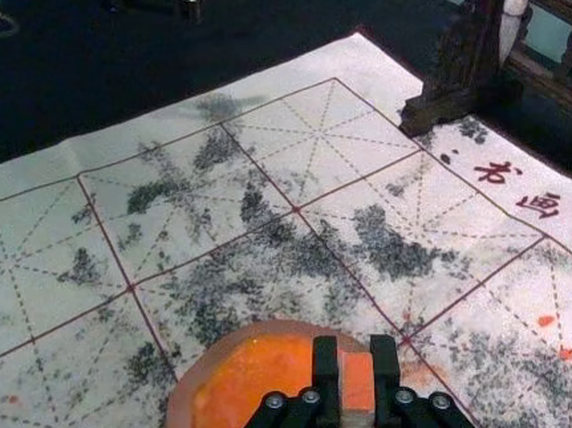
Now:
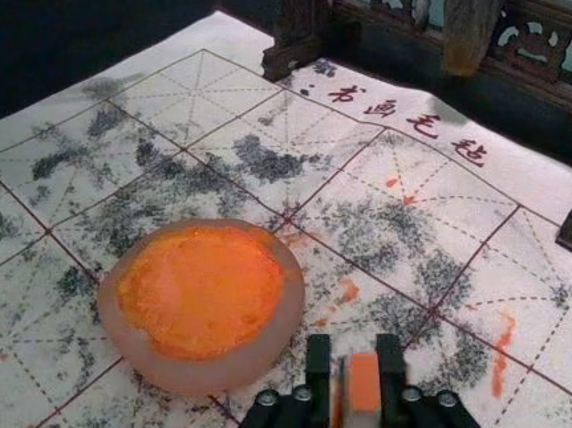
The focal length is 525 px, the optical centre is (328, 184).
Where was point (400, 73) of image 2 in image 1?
[565, 155]
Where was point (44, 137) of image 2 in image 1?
[148, 158]
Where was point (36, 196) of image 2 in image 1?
[126, 237]
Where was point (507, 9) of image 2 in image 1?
out of view
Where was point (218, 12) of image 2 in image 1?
[357, 34]
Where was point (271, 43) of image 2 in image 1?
[417, 89]
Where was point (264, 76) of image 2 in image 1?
[400, 127]
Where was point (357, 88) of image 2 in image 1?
[511, 166]
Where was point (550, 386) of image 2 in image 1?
out of view
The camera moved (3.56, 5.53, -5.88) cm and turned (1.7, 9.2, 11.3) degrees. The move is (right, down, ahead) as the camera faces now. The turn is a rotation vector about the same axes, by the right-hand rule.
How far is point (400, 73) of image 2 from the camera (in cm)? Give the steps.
In image 1: (565, 155)
Lens distortion: small
With the camera's turn undone = (565, 155) rotated by (-1.7, -9.2, -11.3) degrees = (462, 136)
Disparity in y = 136 - 73 = 63 px
Pixels from centre = 136 - 184 = -48 px
Depth = (focal length · move down - pixels from centre · move ahead) / disparity = (525 · 5.53 - (-48) · (-5.88)) / 63 = (2903.25 - 282.24) / 63 = 2621.01 / 63 = 41.6 cm
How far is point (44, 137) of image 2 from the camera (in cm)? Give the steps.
In image 1: (148, 158)
Lens distortion: small
With the camera's turn undone = (148, 158) rotated by (-1.7, -9.2, -11.3) degrees = (48, 219)
Disparity in y = 219 - 137 = 82 px
Pixels from centre = 219 - 184 = 35 px
Depth = (focal length · move down - pixels from centre · move ahead) / disparity = (525 · 5.53 - 35 · (-5.88)) / 82 = (2903.25 - (-205.8)) / 82 = 3109.05 / 82 = 37.9 cm
